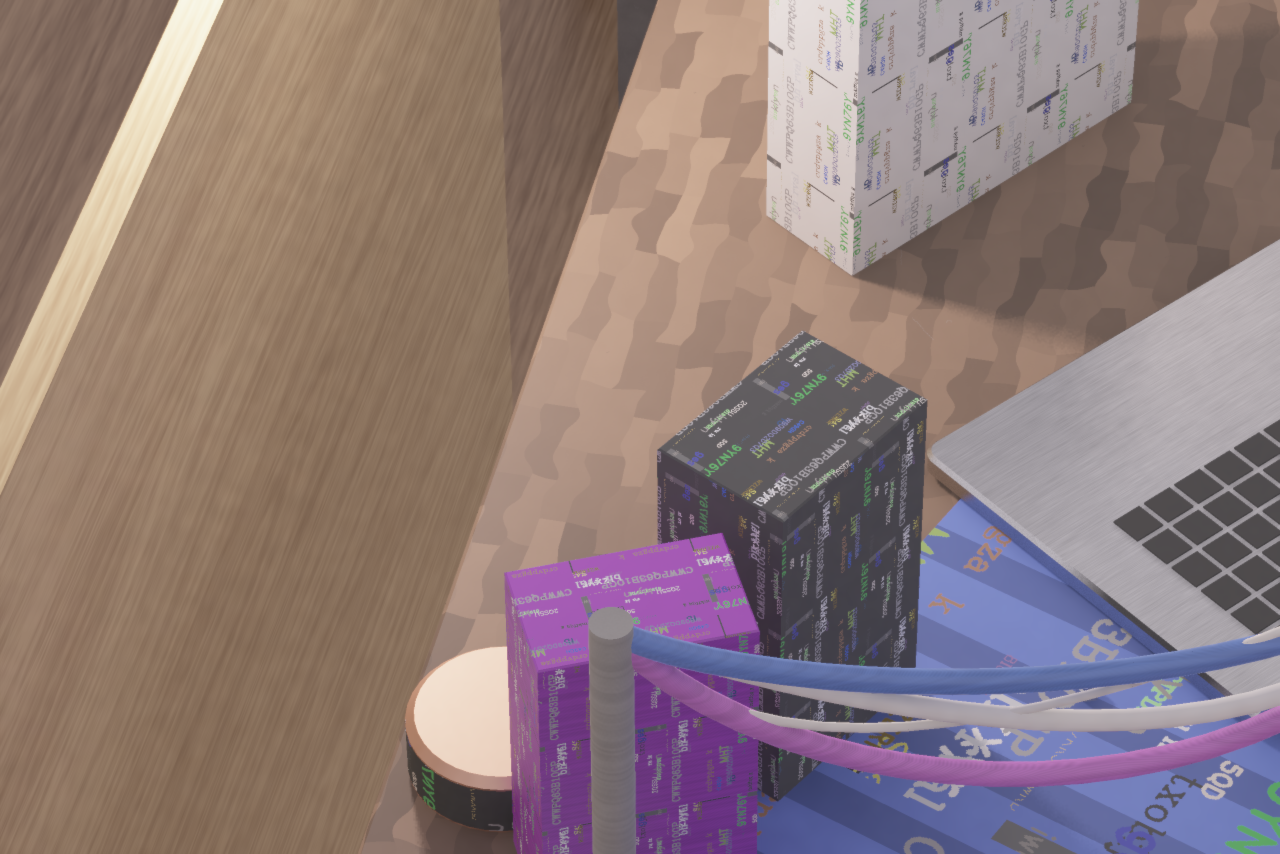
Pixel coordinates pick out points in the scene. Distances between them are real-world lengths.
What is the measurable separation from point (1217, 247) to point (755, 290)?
8.91 inches

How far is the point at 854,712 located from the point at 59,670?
35.0cm

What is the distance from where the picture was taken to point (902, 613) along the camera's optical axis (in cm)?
219.7

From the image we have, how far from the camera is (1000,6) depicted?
2403mm

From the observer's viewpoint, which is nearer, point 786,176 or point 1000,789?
point 1000,789

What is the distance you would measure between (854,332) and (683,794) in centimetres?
38.6

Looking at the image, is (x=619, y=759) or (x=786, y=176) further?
(x=786, y=176)

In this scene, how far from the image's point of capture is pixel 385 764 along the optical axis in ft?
9.657

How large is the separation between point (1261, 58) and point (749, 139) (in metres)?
0.267

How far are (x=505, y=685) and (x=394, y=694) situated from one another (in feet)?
2.471

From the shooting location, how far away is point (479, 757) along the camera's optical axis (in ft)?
7.092

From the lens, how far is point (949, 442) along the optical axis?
2.332 m

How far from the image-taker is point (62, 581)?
220.6cm

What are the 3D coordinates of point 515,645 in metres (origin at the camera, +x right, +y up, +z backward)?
(-0.051, -0.089, -2.061)

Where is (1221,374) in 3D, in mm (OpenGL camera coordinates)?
(272, 25, -2364)

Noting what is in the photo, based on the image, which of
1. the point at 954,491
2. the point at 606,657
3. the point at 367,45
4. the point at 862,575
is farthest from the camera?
the point at 367,45

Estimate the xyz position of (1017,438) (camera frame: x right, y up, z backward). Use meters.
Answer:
(0.174, -0.005, -2.333)

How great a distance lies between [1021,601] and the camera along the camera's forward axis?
7.459 feet

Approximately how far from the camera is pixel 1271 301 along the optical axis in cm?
240.1

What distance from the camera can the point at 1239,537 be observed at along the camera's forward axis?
89.97 inches

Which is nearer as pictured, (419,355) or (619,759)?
(619,759)

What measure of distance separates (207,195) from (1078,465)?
1.388ft

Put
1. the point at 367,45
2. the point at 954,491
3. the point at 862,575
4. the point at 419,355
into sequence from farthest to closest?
the point at 419,355 → the point at 367,45 → the point at 954,491 → the point at 862,575
